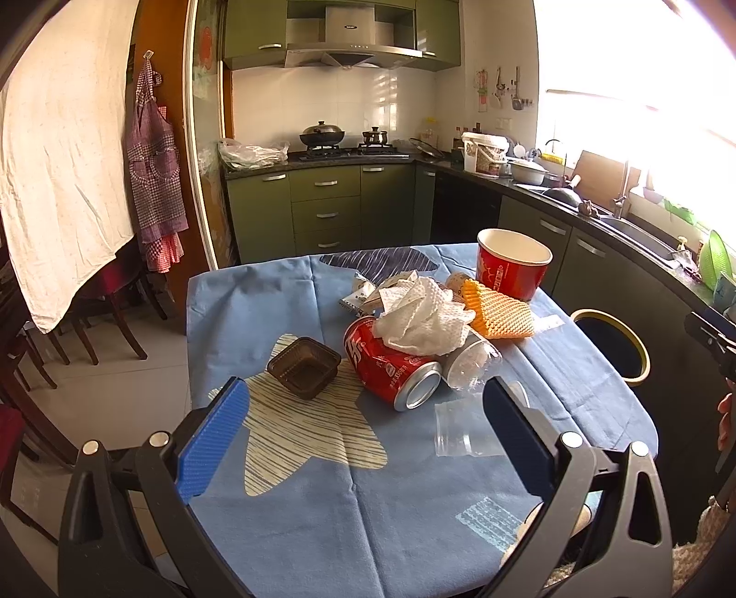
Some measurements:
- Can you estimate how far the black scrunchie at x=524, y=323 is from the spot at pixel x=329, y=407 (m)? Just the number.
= can't see any black scrunchie
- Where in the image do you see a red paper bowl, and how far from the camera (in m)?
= x=512, y=264, 0.368m
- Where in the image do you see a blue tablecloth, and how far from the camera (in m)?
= x=414, y=514, 0.193m
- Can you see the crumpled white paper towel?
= yes
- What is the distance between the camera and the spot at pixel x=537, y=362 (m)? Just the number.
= 0.339
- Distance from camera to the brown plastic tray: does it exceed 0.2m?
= yes
